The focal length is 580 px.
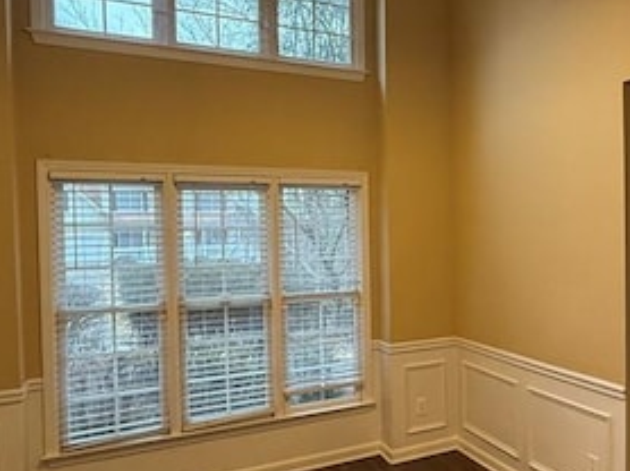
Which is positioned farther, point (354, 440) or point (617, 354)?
point (354, 440)

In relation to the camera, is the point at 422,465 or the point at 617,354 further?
the point at 422,465

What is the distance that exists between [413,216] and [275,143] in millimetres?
1050

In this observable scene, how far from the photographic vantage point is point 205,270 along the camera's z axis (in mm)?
3857

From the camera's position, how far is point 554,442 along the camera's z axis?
3050 millimetres

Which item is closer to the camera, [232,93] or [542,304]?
[542,304]

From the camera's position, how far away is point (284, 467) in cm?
395

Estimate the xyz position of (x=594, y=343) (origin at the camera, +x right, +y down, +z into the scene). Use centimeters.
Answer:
(146, 56, 274)

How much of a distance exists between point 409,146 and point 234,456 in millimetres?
2355

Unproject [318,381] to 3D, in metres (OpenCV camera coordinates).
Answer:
(0.07, 1.01, 4.06)

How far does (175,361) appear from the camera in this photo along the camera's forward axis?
379 cm

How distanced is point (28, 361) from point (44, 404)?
261 millimetres

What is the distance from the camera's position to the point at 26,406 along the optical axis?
11.5 ft

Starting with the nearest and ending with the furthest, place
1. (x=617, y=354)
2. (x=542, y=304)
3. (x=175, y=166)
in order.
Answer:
(x=617, y=354) → (x=542, y=304) → (x=175, y=166)

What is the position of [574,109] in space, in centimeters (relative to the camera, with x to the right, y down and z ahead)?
(140, -68, 287)

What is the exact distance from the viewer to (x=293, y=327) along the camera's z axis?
4.03 meters

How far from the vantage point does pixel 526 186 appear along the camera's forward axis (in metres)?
3.28

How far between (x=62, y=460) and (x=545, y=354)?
9.11 feet

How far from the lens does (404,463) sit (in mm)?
3917

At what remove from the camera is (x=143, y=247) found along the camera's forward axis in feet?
12.3

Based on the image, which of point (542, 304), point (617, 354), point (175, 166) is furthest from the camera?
point (175, 166)

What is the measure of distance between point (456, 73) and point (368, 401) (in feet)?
8.01

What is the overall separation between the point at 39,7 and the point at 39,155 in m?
0.81
